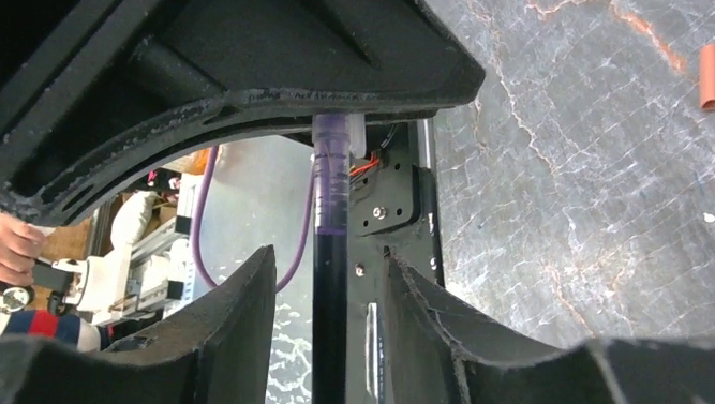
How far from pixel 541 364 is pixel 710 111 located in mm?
257

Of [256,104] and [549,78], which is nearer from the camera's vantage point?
[256,104]

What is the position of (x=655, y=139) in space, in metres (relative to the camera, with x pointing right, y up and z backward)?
(0.158, 0.033, -0.252)

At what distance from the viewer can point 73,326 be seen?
94.5cm

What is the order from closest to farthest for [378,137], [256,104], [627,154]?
[256,104] < [627,154] < [378,137]

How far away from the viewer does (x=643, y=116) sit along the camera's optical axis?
260 millimetres

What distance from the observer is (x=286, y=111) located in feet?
0.367

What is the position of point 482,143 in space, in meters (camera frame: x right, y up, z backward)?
(0.090, 0.043, -0.340)

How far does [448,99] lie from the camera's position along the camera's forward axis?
0.132m

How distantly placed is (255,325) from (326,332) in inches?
0.95

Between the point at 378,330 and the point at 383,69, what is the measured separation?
0.284 metres

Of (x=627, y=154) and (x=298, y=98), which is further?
(x=627, y=154)

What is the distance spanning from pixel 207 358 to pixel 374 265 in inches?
12.94

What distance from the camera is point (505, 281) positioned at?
30.0 cm

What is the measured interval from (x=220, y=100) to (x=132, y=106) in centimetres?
1.8

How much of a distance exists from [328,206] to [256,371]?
1.75 inches

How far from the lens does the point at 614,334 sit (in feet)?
0.804

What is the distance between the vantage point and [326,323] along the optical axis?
0.121 meters

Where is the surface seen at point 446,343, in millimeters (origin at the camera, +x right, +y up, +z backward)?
(14, -23, -74)

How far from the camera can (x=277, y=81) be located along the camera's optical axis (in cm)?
10.8

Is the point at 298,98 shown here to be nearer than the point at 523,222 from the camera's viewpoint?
Yes

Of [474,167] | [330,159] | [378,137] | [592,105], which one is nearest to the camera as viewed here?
[330,159]

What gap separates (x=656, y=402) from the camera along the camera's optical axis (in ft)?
0.106
